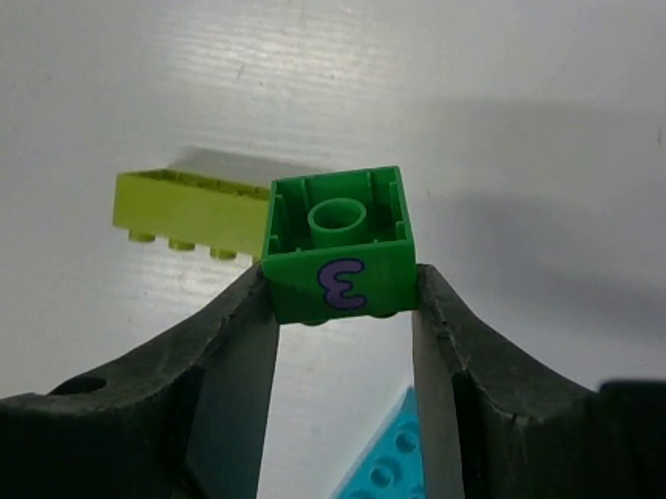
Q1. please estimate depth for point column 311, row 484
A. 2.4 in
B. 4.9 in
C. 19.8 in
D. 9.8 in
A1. D.

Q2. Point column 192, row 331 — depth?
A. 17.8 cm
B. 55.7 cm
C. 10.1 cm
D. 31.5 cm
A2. C.

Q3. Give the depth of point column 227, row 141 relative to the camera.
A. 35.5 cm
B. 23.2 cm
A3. B.

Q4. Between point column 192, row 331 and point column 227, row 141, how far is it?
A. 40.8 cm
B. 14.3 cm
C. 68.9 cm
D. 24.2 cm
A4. B.

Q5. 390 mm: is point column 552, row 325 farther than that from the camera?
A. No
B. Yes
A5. A.

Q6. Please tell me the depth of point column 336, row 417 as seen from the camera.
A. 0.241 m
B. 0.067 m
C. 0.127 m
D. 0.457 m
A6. A.

